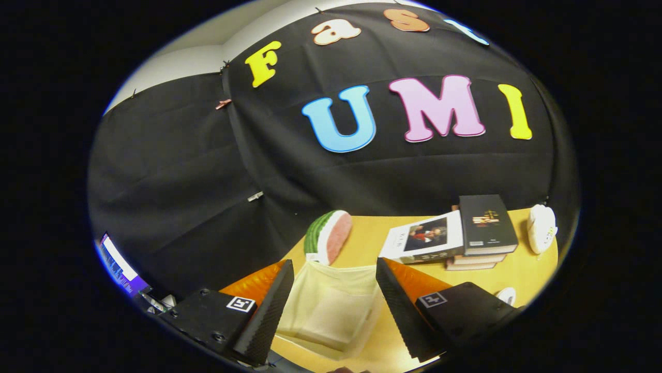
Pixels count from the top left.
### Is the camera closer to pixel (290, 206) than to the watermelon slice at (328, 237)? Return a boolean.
False

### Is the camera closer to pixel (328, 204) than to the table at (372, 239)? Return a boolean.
False

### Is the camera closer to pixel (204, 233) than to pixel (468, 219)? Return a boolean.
False

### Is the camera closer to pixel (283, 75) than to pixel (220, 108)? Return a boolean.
True

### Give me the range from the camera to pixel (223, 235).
Approximately 85.4 centimeters

